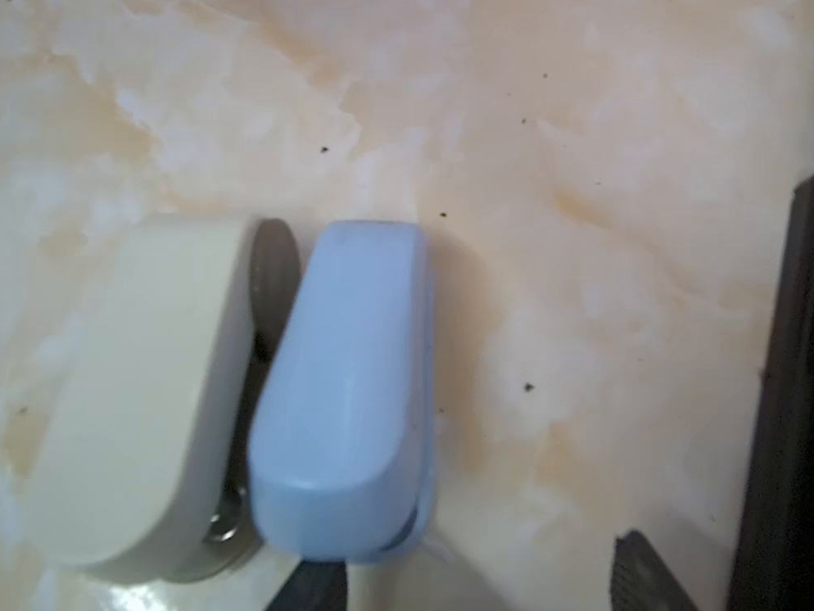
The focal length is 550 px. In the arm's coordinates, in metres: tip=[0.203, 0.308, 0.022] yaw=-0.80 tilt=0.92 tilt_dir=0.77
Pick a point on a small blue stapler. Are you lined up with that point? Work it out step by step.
Small blue stapler: pixel (351, 388)
Where the gripper would land if it went straight down: (471, 561)
Gap right in the picture ≈ -0.018 m
Gap up in the picture ≈ 0.024 m
Picture right, in the arm's axes = (cos(yaw), sin(yaw)) = (cos(-0.80), sin(-0.80)) = (0.697, -0.717)
Picture up, in the arm's axes = (-sin(yaw), cos(yaw)) = (0.717, 0.697)
Move = gap right × picture right + gap up × picture up = -0.018 × (0.697, -0.717) + 0.024 × (0.717, 0.697) = (0.005, 0.030) m
New position = tip + move = (0.203, 0.308) + (0.005, 0.030) = (0.208, 0.338) m
Distance to move = √(0.005² + 0.030²) = 0.030 m
Lined up (within 0.02 m)? 0.030 ≥ 0.02, so no
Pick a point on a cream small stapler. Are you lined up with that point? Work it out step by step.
Cream small stapler: pixel (156, 388)
Where the gripper would land if it went straight down: (471, 561)
Gap right in the picture ≈ -0.048 m
Gap up in the picture ≈ 0.025 m
Picture right, in the arm's axes = (cos(yaw), sin(yaw)) = (cos(-0.80), sin(-0.80)) = (0.697, -0.717)
Picture up, in the arm's axes = (-sin(yaw), cos(yaw)) = (0.717, 0.697)
Move = gap right × picture right + gap up × picture up = -0.048 × (0.697, -0.717) + 0.025 × (0.717, 0.697) = (-0.016, 0.052) m
New position = tip + move = (0.203, 0.308) + (-0.016, 0.052) = (0.187, 0.360) m
Distance to move = √((-0.016)² + 0.052²) = 0.054 m
Lined up (within 0.02 m)? 0.054 ≥ 0.02, so no
